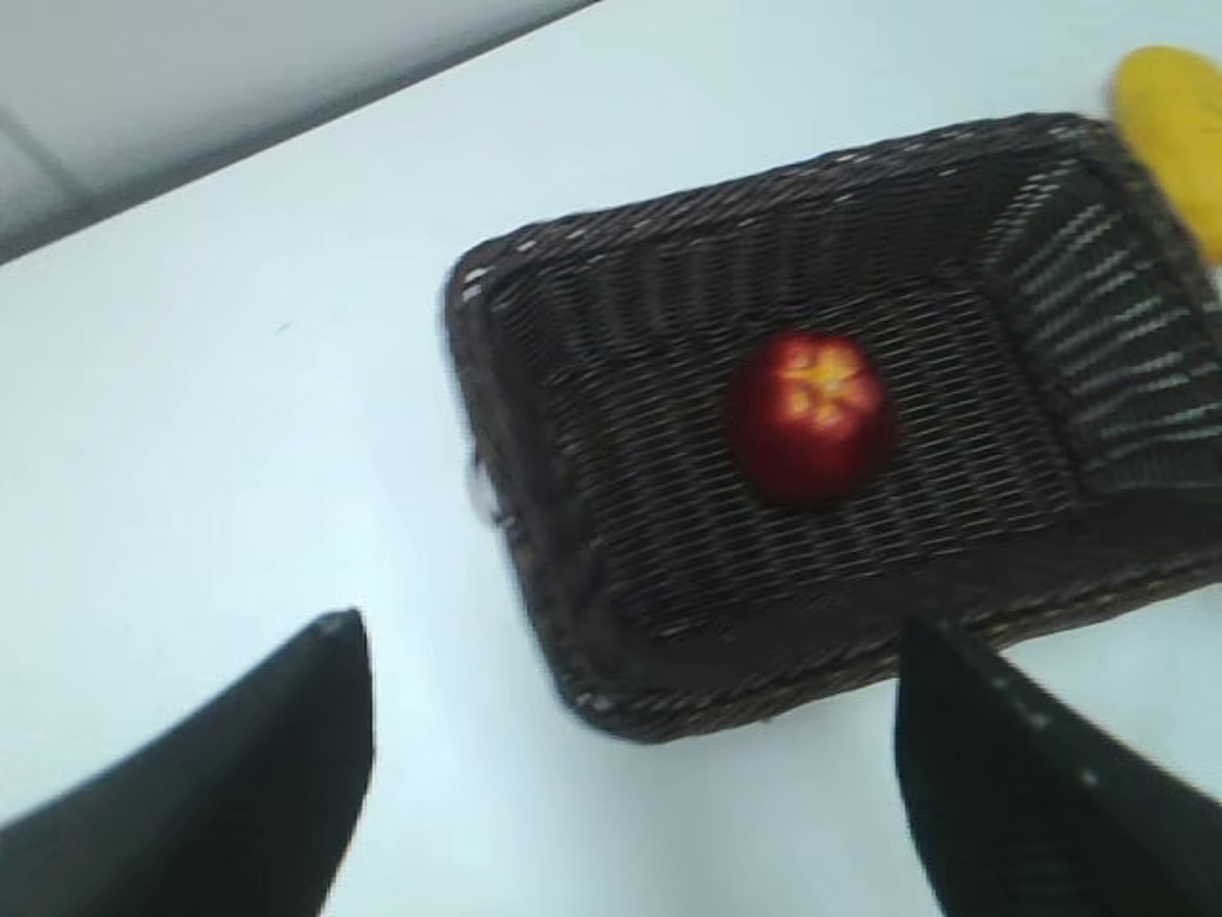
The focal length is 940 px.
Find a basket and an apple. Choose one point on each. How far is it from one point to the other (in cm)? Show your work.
Basket: at (573, 633), depth ≈ 32.3 cm
Apple: at (810, 415), depth ≈ 39.9 cm
Difference across the image ≈ 12.3 cm
Depth difference = 39.9 − 32.3 = 7.6 cm
Distance = √(difference across the image² + depth difference²) = √(12.3² + 7.6²) = 14.5 cm
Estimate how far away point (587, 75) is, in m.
0.512
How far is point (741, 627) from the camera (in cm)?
40.1
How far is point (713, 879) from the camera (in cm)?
41.6
